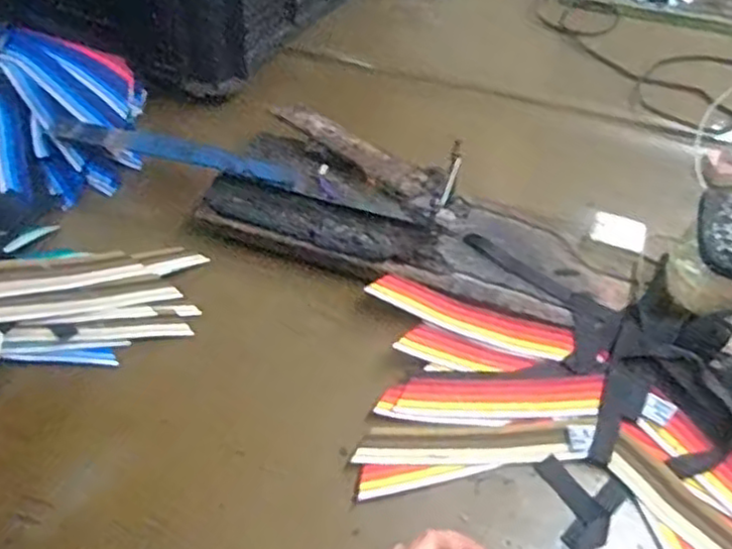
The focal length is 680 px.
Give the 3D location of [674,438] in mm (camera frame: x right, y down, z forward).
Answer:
(235, 126, 536)

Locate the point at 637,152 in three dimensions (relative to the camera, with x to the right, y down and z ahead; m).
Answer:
(0.340, -0.152, 0.886)

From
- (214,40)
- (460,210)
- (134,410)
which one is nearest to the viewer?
(134,410)

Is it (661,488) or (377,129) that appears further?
(377,129)

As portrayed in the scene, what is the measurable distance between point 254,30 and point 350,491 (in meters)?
0.669

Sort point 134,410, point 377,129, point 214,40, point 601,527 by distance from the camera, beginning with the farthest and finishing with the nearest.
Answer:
point 377,129 > point 214,40 > point 134,410 > point 601,527

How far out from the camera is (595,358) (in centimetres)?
58.7

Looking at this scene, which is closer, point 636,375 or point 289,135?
point 636,375

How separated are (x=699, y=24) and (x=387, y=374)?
0.964m

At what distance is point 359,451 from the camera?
52.2 centimetres

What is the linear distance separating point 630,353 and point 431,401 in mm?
171

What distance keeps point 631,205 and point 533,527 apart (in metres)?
0.521

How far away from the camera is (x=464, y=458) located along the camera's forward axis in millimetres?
531

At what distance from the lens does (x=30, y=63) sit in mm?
775

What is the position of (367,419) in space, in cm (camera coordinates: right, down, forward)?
(0.0, 11.8, 55.5)

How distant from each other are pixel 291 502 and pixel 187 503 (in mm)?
77

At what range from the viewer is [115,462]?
506 mm

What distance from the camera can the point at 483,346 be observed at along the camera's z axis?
59.8cm

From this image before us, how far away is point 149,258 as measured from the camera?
660 millimetres

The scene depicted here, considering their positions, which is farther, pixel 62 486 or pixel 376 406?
pixel 376 406

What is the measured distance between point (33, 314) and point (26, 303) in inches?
0.45

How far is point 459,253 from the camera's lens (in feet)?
2.195

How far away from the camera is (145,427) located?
1.747ft
